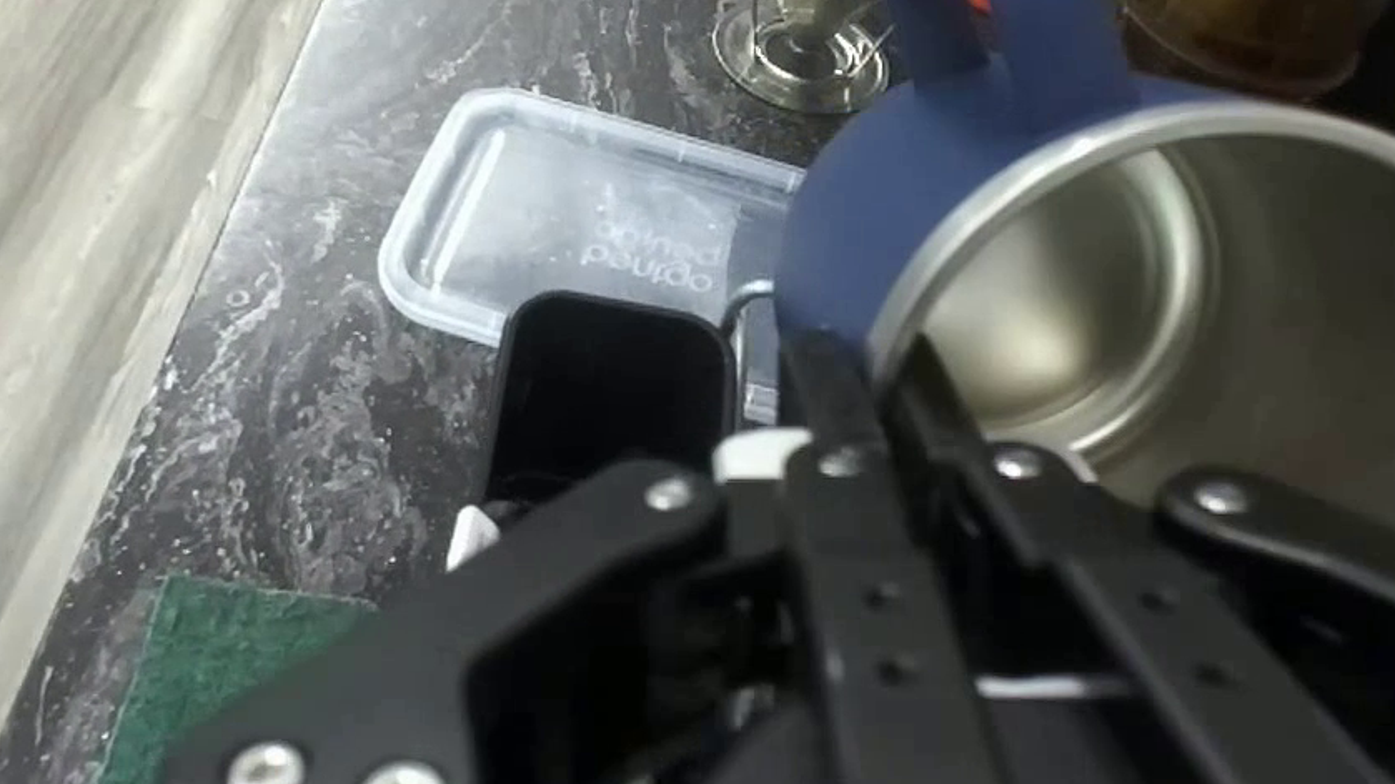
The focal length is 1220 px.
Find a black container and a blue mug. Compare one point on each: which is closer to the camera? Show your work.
Black container: pixel (615, 390), depth ≈ 33.9 cm
Blue mug: pixel (1206, 282), depth ≈ 20.6 cm
Compare the depths: 20.6 < 33.9
Closer: blue mug
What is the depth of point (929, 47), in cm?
18.3
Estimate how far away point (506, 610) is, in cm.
10.1
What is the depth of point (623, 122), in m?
0.594
